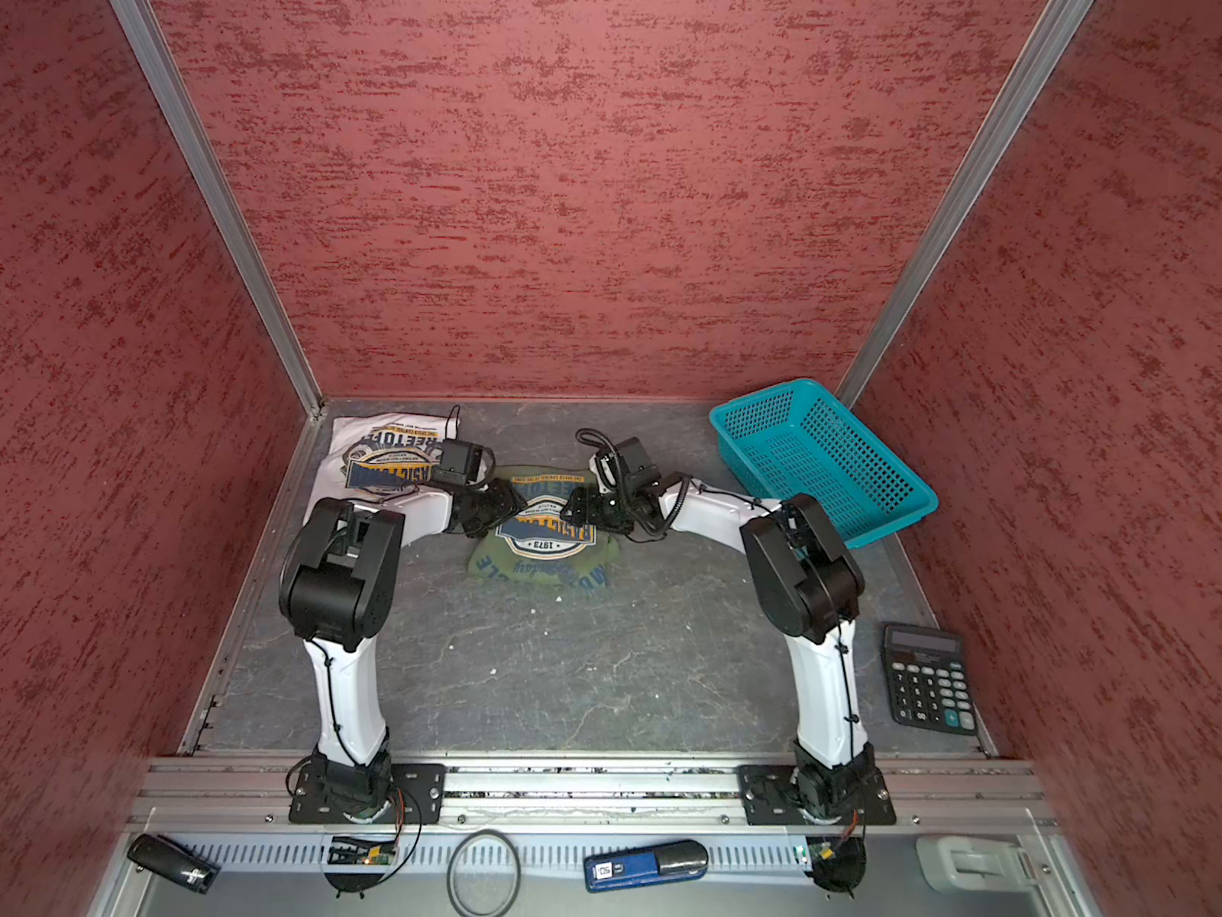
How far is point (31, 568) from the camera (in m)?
0.593
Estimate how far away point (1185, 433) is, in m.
0.594
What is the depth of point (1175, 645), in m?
0.601
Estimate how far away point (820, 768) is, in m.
0.655
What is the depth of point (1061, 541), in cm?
73.8
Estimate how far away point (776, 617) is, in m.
0.599
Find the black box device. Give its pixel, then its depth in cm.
(155, 854), 68.4 cm
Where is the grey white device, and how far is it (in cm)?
(945, 860), 67.4 cm
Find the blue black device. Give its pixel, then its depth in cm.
(669, 860), 66.1 cm
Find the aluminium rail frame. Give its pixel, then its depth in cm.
(172, 795), 76.5 cm
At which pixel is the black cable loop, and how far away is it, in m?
(474, 832), 0.720 m
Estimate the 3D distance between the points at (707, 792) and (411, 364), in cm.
94.9
